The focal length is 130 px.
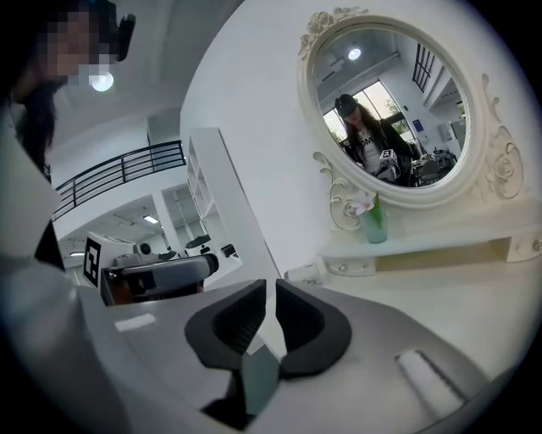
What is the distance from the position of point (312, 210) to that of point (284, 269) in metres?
0.560

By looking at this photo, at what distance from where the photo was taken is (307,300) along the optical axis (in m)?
0.066

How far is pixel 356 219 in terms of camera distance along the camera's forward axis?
1.160 feet

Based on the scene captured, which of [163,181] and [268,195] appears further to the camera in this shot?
[163,181]

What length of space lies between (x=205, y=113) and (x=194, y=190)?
84.4cm

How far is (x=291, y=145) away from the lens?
48.4 cm

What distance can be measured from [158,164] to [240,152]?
2.892 metres

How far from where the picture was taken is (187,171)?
1.304 m

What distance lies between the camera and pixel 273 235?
0.836 m

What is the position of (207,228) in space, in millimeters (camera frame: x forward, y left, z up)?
(1431, 750, -161)

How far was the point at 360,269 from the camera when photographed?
29.5 cm

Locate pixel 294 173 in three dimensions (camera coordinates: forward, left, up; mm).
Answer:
(529, -102, 180)

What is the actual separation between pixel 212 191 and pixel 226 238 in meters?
0.745

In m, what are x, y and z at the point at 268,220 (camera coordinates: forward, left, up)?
(0.828, 0.017, -0.038)

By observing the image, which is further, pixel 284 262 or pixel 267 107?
pixel 284 262

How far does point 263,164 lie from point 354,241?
1.831 feet

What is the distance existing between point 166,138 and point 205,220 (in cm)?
292.0

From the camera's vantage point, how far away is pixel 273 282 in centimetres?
95.5

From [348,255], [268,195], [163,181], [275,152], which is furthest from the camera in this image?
[163,181]

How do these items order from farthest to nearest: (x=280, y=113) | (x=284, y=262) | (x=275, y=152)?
(x=284, y=262), (x=275, y=152), (x=280, y=113)

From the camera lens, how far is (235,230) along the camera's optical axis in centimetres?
87.1

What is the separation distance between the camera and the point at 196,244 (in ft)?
5.885

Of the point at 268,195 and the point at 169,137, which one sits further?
the point at 169,137
